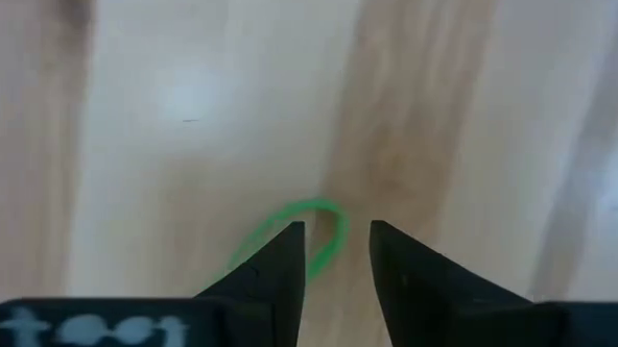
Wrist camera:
Compute the depth of the point at (538,222) in camera coordinates. Use inches. Answer in JSON.
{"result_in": 5.1}
the depth at the point at (285,278)? Use inches. Answer in JSON.
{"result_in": 2.7}
Estimate the distance between the camera and the point at (351,207). Use inches. Answer in JSON.
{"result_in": 5.0}
Need depth of the point at (597,269) from the camera. Use inches. Answer in JSON.
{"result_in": 5.3}
Estimate the camera's range to the point at (10,181). Use inches. Answer in JSON.
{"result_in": 4.8}
Where along the depth axis is the point at (139,167), counting from the camera? Use inches. Answer in JSON.
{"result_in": 4.9}
